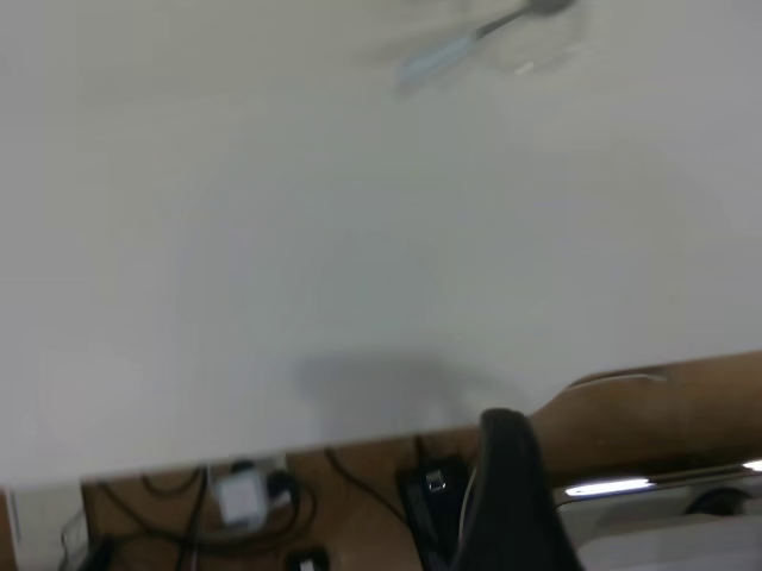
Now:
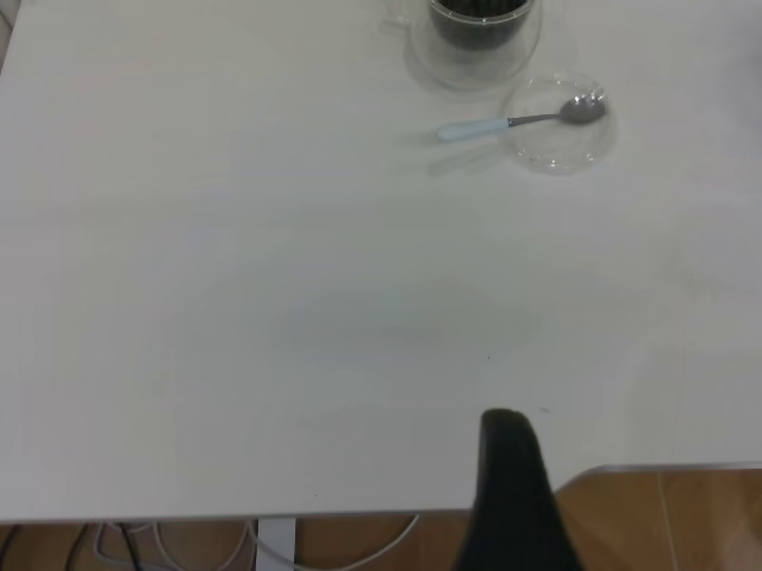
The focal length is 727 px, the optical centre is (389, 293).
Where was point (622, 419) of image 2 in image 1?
[601, 330]
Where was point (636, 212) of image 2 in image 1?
[611, 112]
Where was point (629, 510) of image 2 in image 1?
hidden
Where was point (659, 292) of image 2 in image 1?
[634, 198]
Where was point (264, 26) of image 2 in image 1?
out of view
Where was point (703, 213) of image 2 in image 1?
[678, 105]
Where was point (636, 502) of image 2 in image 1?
hidden
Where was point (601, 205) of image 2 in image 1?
[576, 109]
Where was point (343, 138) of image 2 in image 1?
[303, 63]
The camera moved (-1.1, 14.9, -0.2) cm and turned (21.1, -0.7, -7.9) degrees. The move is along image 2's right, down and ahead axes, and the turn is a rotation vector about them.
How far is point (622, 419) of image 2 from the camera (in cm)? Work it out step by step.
In image 1: (601, 330)
Lens distortion: small
Corrected for the turn = (601, 330) rotated by (-21.1, 0.7, 7.9) degrees = (605, 651)
Disparity in y = 651 − 419 = 232 px
Pixels from centre = 651 − 293 = 358 px
Depth = (focal length × move down − pixels from centre × move ahead) ÷ disparity = (727 × 14.9 − 358 × (-0.2)) ÷ 232 = (10832.3 − (-71.6)) ÷ 232 = 10903.9 ÷ 232 = 47.0 cm
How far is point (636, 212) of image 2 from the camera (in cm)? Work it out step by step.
In image 1: (611, 112)
Lens distortion: small
Corrected for the turn = (611, 112) rotated by (-21.1, 0.7, 7.9) degrees = (622, 415)
Disparity in y = 415 − 212 = 203 px
Pixels from centre = 415 − 293 = 122 px
Depth = (focal length × move down − pixels from centre × move ahead) ÷ disparity = (727 × 14.9 − 122 × (-0.2)) ÷ 203 = (10832.3 − (-24.4)) ÷ 203 = 10856.7 ÷ 203 = 53.5 cm
